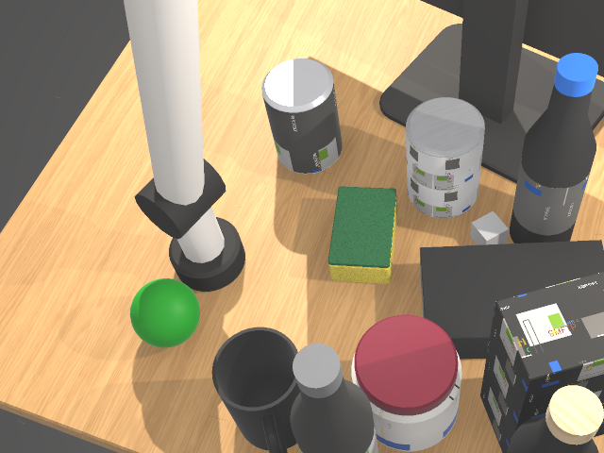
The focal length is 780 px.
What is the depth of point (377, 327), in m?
0.639
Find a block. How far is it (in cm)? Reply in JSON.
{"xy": [489, 230], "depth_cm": 75.9}
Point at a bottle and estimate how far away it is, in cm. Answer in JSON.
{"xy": [329, 406], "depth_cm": 50.4}
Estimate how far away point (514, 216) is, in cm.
74.9
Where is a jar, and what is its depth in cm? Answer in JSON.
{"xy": [409, 380], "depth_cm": 61.0}
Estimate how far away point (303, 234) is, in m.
0.816
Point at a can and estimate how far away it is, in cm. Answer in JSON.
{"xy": [444, 156], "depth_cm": 71.5}
